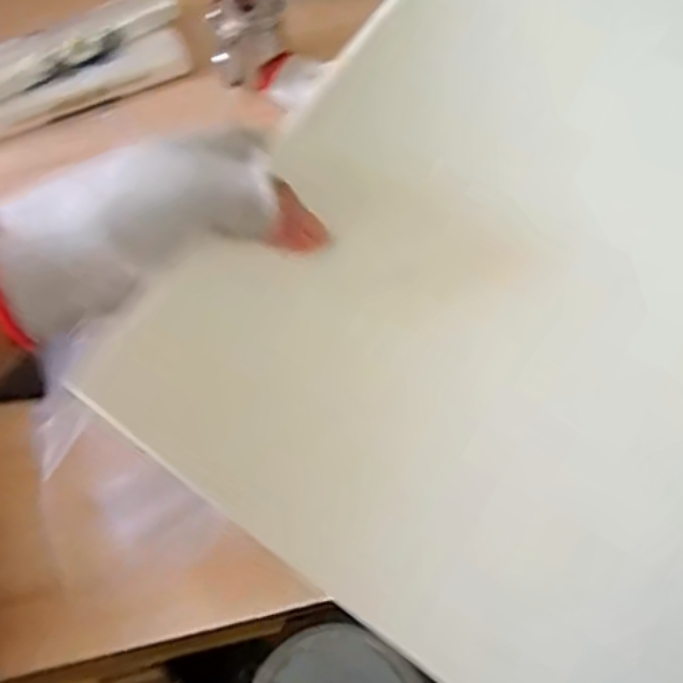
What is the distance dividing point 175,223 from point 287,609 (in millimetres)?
426

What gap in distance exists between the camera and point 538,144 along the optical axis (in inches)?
12.81

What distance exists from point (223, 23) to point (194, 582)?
61.0 cm

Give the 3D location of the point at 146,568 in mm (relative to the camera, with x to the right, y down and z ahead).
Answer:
(-153, 176, 621)

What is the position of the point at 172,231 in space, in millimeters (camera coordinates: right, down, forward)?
(-58, -38, 263)

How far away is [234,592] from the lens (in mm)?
615

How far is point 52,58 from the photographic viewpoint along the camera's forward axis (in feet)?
2.890

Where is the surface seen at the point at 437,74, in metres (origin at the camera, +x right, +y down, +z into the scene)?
(0.039, -0.110, 0.317)

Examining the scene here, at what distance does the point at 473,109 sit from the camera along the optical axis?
1.056 ft

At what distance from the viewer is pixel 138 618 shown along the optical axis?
609 millimetres

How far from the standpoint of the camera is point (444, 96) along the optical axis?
31.9 centimetres

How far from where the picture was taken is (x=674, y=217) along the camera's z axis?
0.316 meters

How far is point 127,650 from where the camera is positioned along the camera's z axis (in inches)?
23.74

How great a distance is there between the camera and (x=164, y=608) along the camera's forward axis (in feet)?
2.009
